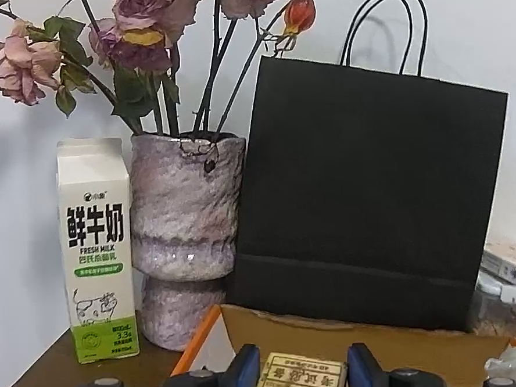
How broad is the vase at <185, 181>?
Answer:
About 11cm.
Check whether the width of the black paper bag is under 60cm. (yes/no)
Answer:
Yes.
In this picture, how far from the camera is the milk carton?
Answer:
About 38cm.
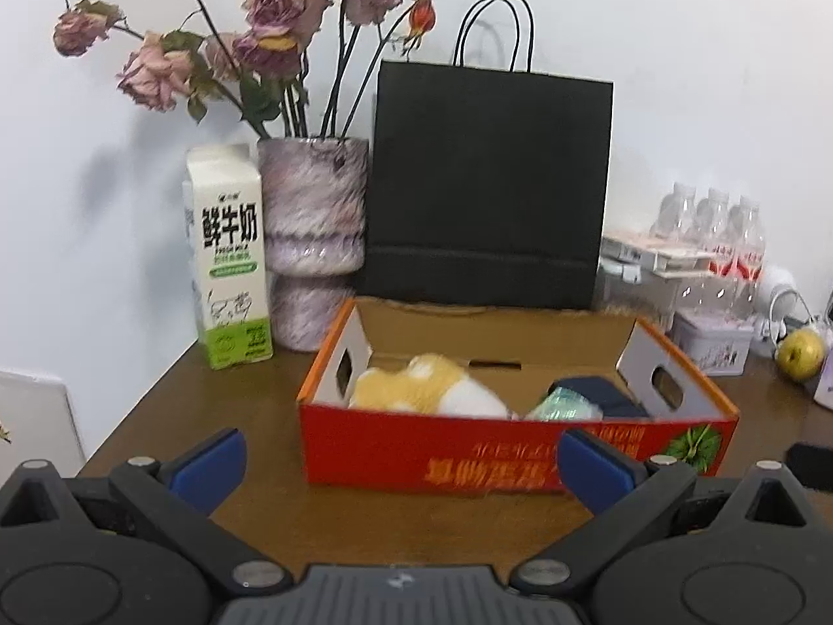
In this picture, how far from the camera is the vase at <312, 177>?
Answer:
About 48cm.
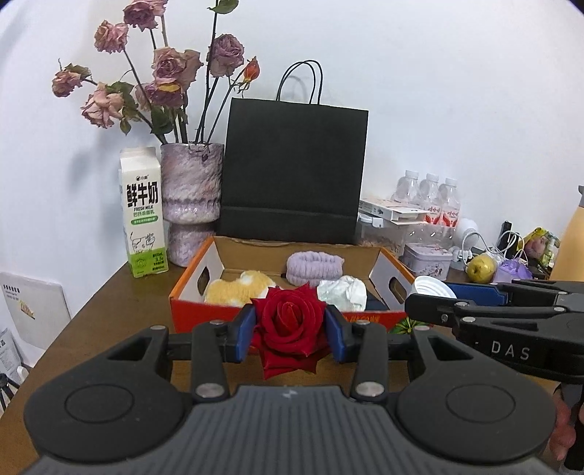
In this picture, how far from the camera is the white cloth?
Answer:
About 37cm.
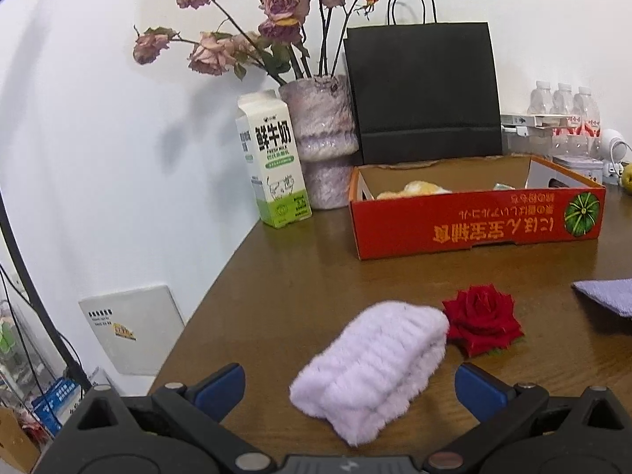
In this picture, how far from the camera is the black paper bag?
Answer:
About 47cm.
